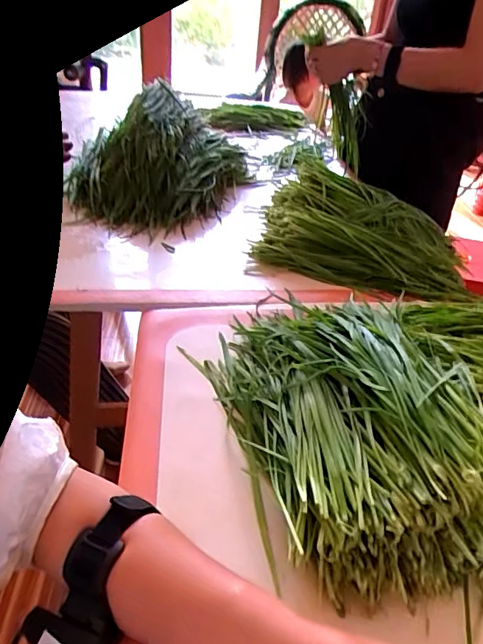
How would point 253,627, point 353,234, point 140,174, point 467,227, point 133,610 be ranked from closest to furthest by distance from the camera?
point 253,627 < point 133,610 < point 353,234 < point 140,174 < point 467,227

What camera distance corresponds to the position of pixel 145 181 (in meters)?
0.81

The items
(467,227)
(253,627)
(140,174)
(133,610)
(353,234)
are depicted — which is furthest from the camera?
(467,227)

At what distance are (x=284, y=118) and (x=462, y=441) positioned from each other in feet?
3.90

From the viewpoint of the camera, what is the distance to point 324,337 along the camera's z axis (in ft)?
1.58

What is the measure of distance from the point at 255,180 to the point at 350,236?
0.36 metres

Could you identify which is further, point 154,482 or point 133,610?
point 154,482

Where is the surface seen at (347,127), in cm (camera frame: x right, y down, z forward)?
(22.3, -41.0, 101.1)

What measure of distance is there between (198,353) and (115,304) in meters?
0.14

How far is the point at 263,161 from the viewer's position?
3.591 feet

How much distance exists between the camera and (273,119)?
1.31m

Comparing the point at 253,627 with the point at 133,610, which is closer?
the point at 253,627

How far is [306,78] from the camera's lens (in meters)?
1.85

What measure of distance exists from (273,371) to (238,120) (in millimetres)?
968

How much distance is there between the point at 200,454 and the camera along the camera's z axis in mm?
445

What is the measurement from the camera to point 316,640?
25.6 cm

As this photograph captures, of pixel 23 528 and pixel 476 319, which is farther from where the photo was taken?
pixel 476 319

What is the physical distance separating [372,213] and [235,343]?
1.092ft

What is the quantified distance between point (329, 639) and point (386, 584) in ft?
0.33

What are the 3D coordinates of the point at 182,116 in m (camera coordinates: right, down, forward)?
(-0.111, -0.386, 0.901)

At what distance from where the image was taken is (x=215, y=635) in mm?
272

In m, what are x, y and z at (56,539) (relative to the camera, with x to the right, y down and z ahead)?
(-0.126, 0.148, 0.327)

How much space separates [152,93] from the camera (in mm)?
914
